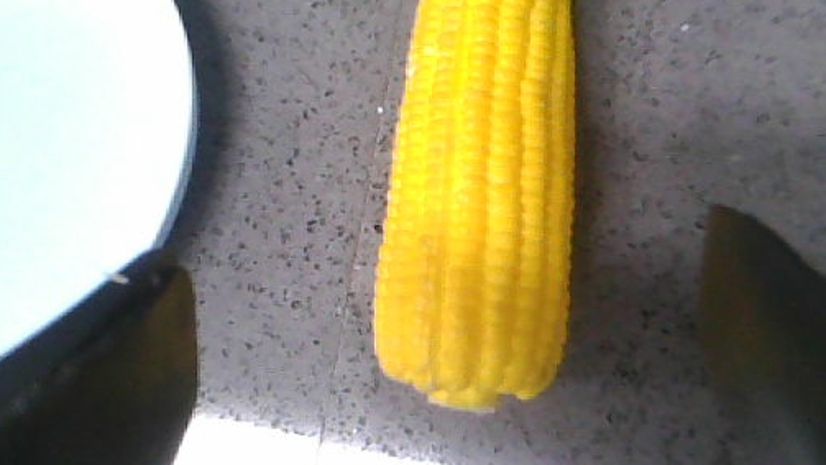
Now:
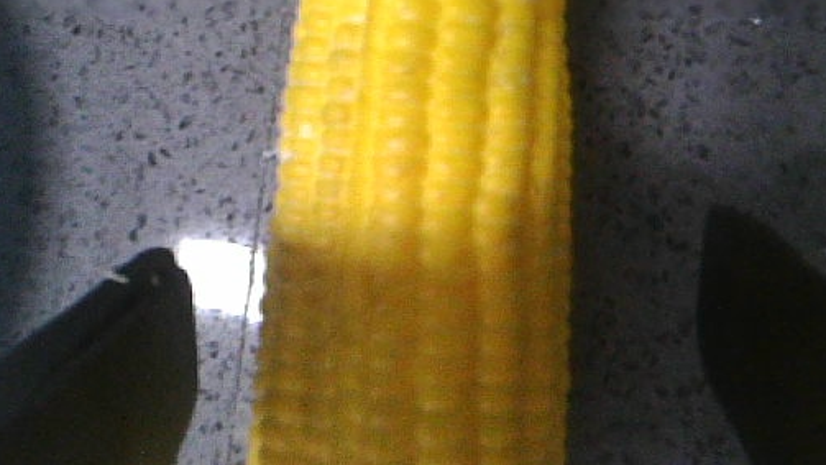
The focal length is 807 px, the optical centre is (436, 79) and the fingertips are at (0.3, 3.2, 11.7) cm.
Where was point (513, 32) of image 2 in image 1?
[543, 1]
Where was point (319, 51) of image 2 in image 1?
[436, 11]
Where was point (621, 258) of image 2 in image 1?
[605, 166]
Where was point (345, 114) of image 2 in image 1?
[451, 36]
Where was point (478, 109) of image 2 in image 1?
[525, 35]
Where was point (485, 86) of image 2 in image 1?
[528, 25]
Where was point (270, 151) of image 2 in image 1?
[382, 107]
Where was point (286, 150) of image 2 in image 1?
[413, 67]
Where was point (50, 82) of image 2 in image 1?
[241, 70]
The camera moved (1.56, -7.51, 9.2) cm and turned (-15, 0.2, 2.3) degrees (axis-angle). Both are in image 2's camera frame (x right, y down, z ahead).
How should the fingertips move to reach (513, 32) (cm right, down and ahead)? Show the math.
Same point in image 1: (543, 1)
Lens distortion: small
Corrected for the turn = (543, 1) rotated by (15, -0.2, -2.3) degrees = (539, -228)
Shift in y = -228 - 32 = -260 px
Pixels from centre = -228 - 79 = -307 px
Depth = (focal length * move down - pixels from centre * move ahead) / shift = (807 * (-7.51) - (-307) * 9.2) / (-260) = (-6060.57 - (-2824.4)) / (-260) = -3236.17 / (-260) = 12.4 cm
Right of the camera = (x - centre x) * depth / focal length = (513 - 436) * 12.4 / 807 = 1.2 cm
Down from the camera = (y - centre y) * depth / focal length = (32 - 79) * 12.4 / 807 = -0.7 cm
From the fingertips = (right, down, depth) - fingertips = (1.2, -0.7, 12.4) - (0.3, 3.2, 11.7) = (0.9, -3.9, 0.7) cm
Is that point where the fingertips would close? no
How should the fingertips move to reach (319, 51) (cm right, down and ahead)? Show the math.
Same point in image 1: (436, 11)
Lens distortion: small
Corrected for the turn = (436, 11) rotated by (15, -0.2, -2.3) degrees = (426, -212)
Shift in y = -212 - 51 = -263 px
Pixels from centre = -212 - 79 = -291 px
Depth = (focal length * move down - pixels from centre * move ahead) / shift = (807 * (-7.51) - (-291) * 9.2) / (-263) = (-6060.57 - (-2677.2)) / (-263) = -3383.37 / (-263) = 12.9 cm
Right of the camera = (x - centre x) * depth / focal length = (319 - 436) * 12.9 / 807 = -1.9 cm
Down from the camera = (y - centre y) * depth / focal length = (51 - 79) * 12.9 / 807 = -0.4 cm
From the fingertips = (right, down, depth) - fingertips = (-1.9, -0.4, 12.9) - (0.3, 3.2, 11.7) = (-2.2, -3.6, 1.2) cm
Is that point where the fingertips would close? no
